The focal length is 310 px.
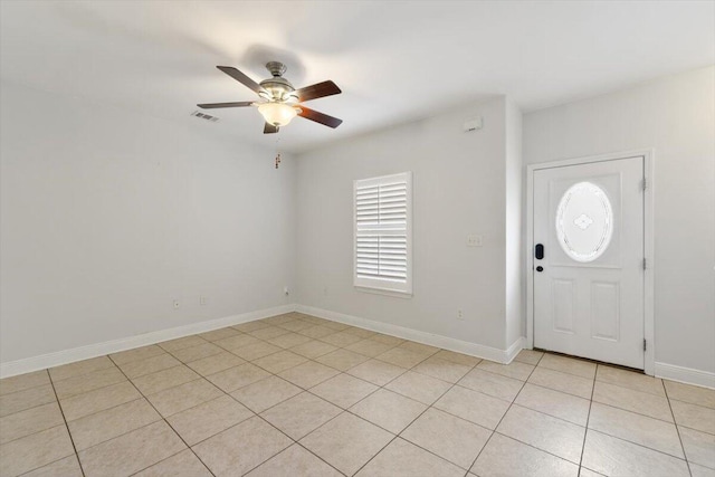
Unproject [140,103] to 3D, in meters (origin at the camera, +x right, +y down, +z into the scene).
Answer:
(-2.41, -1.50, 3.47)

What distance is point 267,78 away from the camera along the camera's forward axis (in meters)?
2.85

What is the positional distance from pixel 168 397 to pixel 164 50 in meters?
2.81

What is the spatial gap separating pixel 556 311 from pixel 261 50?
3.90 metres

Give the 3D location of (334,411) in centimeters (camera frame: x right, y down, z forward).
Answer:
(-18, 133, 240)

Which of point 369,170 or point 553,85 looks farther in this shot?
point 369,170

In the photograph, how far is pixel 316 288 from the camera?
5234mm

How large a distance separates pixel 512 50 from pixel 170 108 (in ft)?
11.7

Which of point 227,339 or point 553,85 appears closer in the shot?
point 553,85

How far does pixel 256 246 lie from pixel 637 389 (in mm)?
4791

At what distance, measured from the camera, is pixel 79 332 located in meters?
3.35

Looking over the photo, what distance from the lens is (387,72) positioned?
9.22 feet

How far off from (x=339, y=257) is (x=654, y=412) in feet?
12.2

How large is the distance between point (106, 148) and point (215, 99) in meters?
1.41

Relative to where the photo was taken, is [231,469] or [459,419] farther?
[459,419]

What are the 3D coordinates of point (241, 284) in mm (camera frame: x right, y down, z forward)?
(-1774, 703, 4805)

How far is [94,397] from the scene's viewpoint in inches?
102

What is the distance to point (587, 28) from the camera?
222 cm

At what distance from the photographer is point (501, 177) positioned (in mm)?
3291

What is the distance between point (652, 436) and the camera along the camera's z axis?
2084 mm

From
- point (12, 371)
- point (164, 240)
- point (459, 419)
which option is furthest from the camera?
point (164, 240)

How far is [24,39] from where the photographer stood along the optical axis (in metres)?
2.33

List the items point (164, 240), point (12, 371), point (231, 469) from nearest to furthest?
point (231, 469)
point (12, 371)
point (164, 240)
